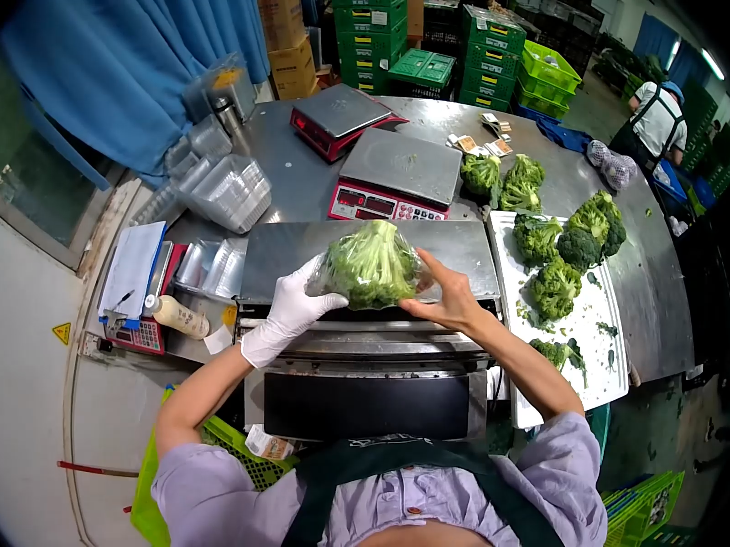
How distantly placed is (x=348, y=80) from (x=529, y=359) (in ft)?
6.86

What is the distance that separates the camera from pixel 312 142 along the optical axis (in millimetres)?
841

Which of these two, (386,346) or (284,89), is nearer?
(386,346)

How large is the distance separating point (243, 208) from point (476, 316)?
598 mm

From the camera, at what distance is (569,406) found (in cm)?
29.2

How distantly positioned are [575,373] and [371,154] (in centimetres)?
77.3

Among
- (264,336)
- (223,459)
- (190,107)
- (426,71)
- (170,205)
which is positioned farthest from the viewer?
(426,71)

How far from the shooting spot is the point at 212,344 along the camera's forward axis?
597 millimetres

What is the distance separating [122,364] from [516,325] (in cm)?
122.3

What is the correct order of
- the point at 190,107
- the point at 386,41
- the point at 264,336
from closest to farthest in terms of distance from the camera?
the point at 264,336
the point at 190,107
the point at 386,41

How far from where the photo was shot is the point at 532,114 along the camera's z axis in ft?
4.93

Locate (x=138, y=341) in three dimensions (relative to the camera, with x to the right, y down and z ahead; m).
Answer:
(-0.619, 0.186, 0.568)

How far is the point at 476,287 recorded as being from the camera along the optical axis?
18.40 inches

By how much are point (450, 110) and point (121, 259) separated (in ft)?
4.21

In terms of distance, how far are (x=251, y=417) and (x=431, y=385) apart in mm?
350

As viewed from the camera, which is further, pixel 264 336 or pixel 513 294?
pixel 513 294

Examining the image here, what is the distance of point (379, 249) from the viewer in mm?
362

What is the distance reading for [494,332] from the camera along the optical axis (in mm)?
351

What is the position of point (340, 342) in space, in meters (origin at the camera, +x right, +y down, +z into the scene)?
(-0.041, 0.117, 0.464)

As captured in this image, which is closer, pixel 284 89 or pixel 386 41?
pixel 386 41

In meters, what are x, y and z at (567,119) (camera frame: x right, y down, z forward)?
(1.992, -1.494, 1.882)

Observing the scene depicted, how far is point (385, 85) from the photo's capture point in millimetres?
1673

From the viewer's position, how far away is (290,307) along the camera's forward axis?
1.127 ft
